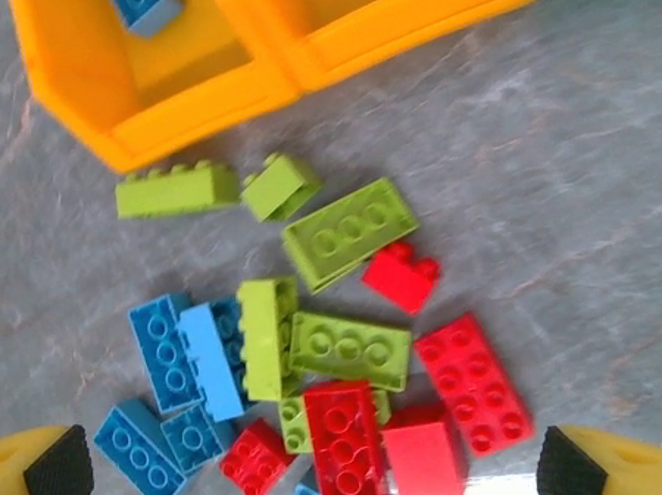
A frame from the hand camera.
Prompt: To start with the rightmost of the two items in the image, which should the arm pick up, the small red studded plastic brick at [478, 395] or the lime brick at [328, 241]?
Response: the small red studded plastic brick

Prompt: To shift a zoomed-in viewing window from the lime brick at [328, 241] over to the small red studded plastic brick at [478, 395], would the window move left or right?
Response: right

Prompt: After applying np.flipud to the image, which would appear lower, the small red studded plastic brick at [478, 395] or the lime brick at [328, 241]?
Response: the lime brick

